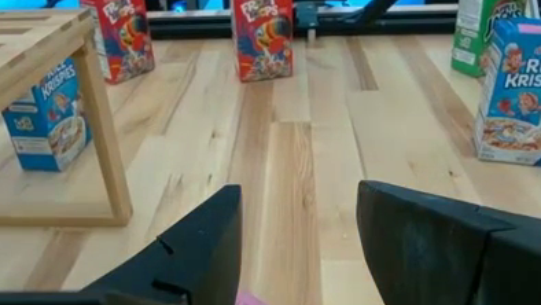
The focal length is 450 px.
I'd like the distance from the camera to the point at (61, 199). 39.1cm.
What's the depth of the point at (256, 11) in this frame? 55.4cm.
Give me the range from the camera to the point at (437, 138). 46.7cm.
Tell me how far into the scene the point at (367, 88) sits, measured from the camera. 57.9cm.
How far is the point at (162, 264) from where the picture was taken? 6.6cm.
Compute the depth of the point at (484, 69) in camera coordinates. 59.1cm.
Check whether the distance from the camera to the point at (308, 74) is below 44cm. No.
Between the point at (162, 264) and the point at (484, 69), what's the distance? 61.7cm.
